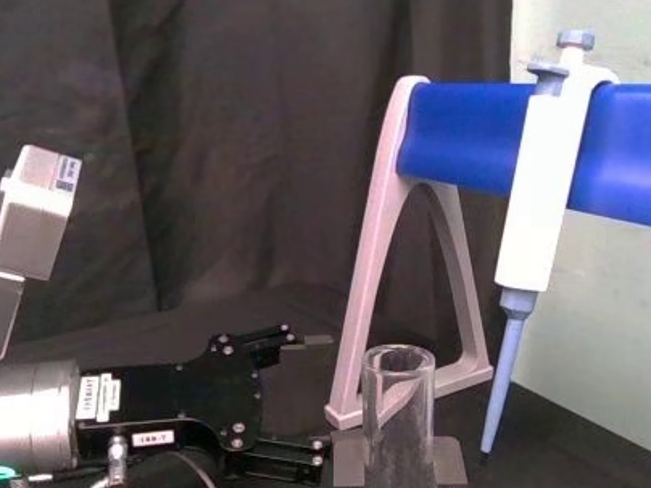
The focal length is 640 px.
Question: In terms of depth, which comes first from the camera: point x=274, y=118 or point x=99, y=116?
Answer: point x=99, y=116

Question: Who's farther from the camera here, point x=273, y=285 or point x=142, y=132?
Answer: point x=273, y=285

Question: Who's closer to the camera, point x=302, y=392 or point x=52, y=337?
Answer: point x=302, y=392

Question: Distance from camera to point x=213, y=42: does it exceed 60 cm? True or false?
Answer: True.

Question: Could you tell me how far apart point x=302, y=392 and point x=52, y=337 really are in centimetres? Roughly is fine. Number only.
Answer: 34

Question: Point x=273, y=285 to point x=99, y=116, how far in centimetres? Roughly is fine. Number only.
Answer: 32

